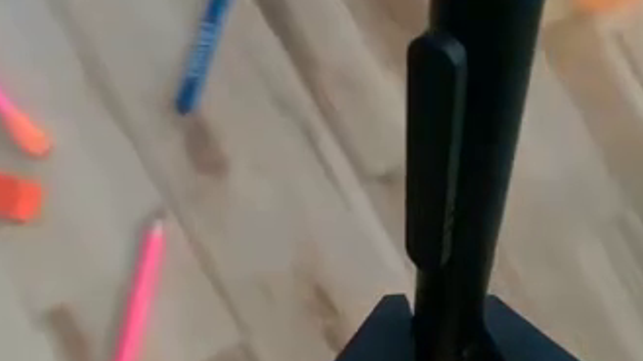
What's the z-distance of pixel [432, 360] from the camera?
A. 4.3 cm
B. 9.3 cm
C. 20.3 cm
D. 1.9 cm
B. 9.3 cm

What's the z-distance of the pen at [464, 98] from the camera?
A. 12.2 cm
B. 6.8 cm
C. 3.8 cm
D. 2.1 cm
B. 6.8 cm

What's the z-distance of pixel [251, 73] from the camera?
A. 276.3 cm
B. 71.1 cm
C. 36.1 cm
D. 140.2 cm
C. 36.1 cm

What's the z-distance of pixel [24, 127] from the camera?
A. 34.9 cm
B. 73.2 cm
A. 34.9 cm

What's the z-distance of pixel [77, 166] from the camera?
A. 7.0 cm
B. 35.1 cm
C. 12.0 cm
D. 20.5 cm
B. 35.1 cm

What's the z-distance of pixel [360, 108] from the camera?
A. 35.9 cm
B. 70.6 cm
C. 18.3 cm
A. 35.9 cm

